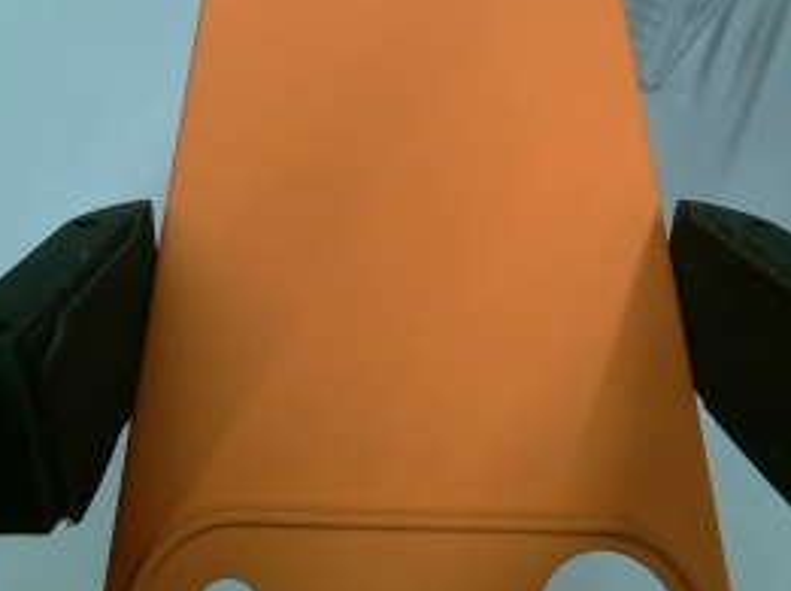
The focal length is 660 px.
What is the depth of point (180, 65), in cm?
27.7
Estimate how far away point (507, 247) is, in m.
0.09
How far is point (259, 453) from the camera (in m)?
0.08
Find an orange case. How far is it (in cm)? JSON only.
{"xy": [416, 422], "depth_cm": 7.9}
